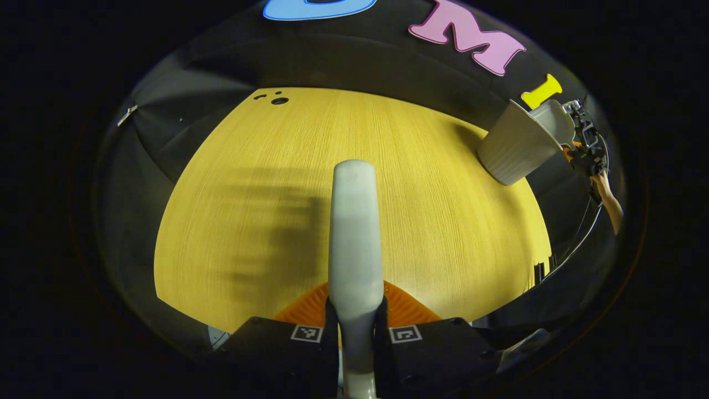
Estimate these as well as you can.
Operator: Please tell me the depth of the desk seen at x=421, y=221 as seen from the camera.
Robot: around 0.285 m
Operator: Which one's nearer, pixel x=297, y=221 or the broom seen at x=353, y=233?
Robot: the broom seen at x=353, y=233
Operator: how far is it pixel x=207, y=164 to the desk seen at x=421, y=221
Robot: around 0.434 m
Operator: Find the distance between pixel x=487, y=141 and the camera.
Robot: around 0.390 m
Operator: Find the depth of pixel x=293, y=199.
Robot: around 0.266 m
Operator: What's the depth of pixel x=417, y=123 in this frame?
Robot: around 0.456 m
Operator: By what amount is pixel x=445, y=161 deeper than pixel x=207, y=164?
Robot: around 0.122 m
Operator: Camera distance of pixel x=318, y=148?
Robot: around 0.331 m
